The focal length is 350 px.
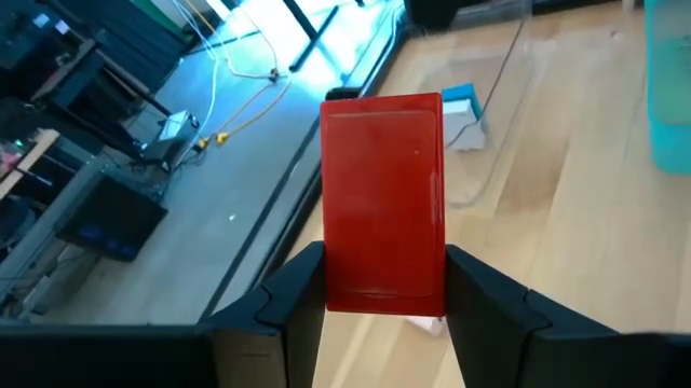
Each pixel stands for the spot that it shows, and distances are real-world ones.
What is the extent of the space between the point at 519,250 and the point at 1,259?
3132mm

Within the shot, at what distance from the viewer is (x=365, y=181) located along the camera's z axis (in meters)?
0.097

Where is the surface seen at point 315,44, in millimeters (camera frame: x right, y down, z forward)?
(-279, -1295, 2947)

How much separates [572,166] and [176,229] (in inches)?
101.30

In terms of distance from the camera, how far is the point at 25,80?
243.9 centimetres

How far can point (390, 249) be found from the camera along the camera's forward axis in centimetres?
9.5

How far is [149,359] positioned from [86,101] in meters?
3.728

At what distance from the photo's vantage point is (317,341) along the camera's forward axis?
0.093 m

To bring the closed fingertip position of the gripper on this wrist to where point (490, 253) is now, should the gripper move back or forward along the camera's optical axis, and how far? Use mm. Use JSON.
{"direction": "forward", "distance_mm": 221}

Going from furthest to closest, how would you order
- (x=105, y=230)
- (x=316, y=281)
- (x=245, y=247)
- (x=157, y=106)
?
(x=157, y=106), (x=105, y=230), (x=245, y=247), (x=316, y=281)

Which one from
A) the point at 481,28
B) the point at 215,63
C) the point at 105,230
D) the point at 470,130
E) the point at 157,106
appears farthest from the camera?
the point at 215,63

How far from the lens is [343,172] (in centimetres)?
9.8

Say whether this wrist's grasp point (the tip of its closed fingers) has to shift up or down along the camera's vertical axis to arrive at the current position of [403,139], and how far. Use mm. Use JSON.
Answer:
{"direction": "up", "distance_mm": 35}

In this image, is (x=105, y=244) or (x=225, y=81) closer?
(x=105, y=244)

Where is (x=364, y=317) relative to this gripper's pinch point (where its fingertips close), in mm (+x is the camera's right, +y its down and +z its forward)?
(6, 106, 255)

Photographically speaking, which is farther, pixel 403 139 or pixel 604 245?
pixel 604 245

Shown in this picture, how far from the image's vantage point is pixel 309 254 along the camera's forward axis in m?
0.095

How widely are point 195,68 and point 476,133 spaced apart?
186.38 inches

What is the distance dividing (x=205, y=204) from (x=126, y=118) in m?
1.767

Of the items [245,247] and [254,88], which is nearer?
[245,247]

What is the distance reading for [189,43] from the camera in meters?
4.688

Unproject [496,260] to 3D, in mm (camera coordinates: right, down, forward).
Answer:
(138, 59, 325)

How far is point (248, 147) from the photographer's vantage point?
2566mm

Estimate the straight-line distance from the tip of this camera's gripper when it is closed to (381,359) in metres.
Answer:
0.261

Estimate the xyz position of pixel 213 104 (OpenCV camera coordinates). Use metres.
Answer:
(-1.331, -0.920, 3.418)

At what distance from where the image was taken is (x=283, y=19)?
3632mm
